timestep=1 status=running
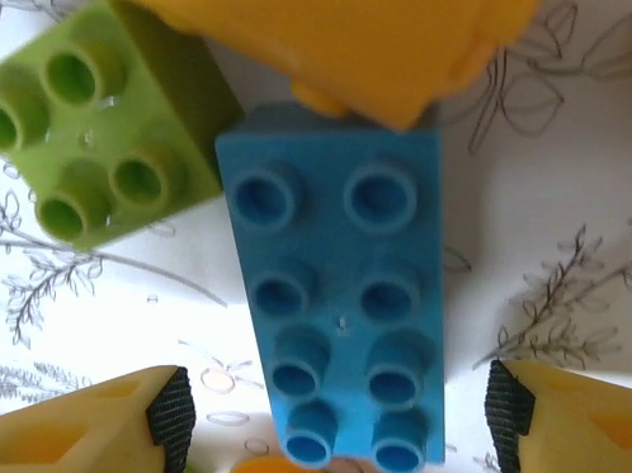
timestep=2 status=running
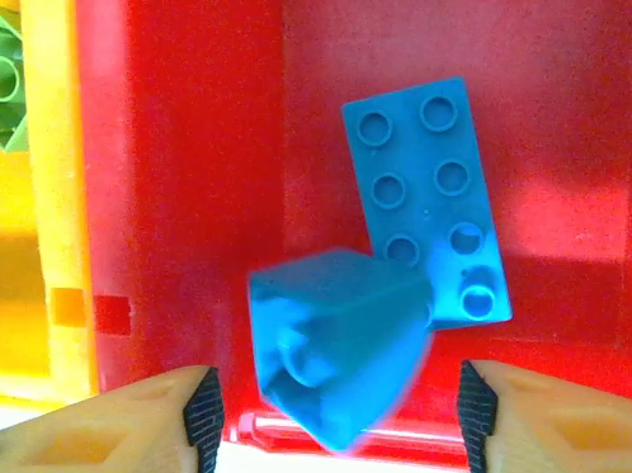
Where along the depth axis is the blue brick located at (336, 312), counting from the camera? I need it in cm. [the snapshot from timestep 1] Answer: That's 7.8 cm.
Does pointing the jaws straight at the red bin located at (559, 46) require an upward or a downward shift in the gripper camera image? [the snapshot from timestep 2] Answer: The gripper should go up.
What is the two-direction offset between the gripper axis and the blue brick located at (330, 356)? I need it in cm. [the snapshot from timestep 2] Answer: Slide 0.2 cm left and 0.4 cm up.
